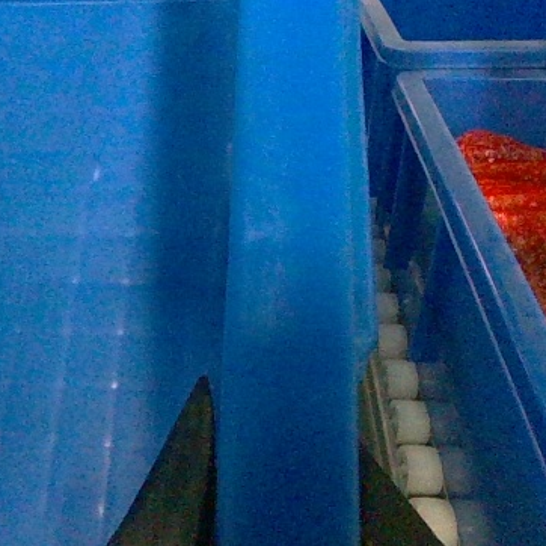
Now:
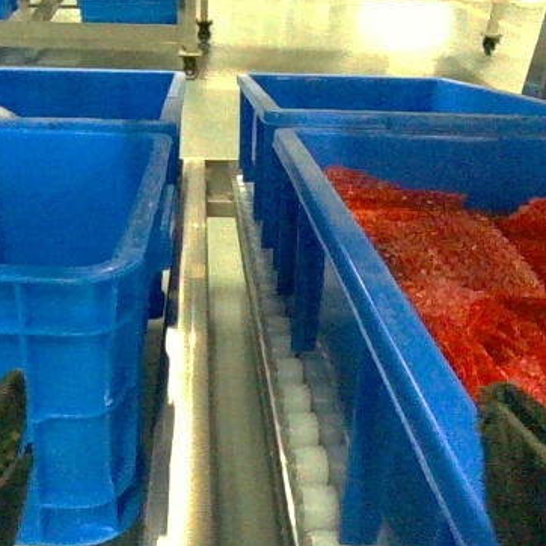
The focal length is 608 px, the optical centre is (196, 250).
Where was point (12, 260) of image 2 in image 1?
hidden
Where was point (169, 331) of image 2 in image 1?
hidden
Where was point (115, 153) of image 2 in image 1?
hidden
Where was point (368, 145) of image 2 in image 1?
[518, 93]
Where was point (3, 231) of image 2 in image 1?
hidden
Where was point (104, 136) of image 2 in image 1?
hidden
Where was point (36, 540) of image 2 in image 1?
out of view
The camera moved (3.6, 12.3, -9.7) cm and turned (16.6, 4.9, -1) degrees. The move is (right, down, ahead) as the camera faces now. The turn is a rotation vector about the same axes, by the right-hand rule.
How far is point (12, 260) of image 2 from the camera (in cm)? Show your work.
Same point in image 1: hidden, so can't triangulate
Depth ≈ 60.3 cm
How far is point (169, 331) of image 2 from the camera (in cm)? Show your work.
Same point in image 1: hidden, so can't triangulate
Depth ≈ 52.5 cm
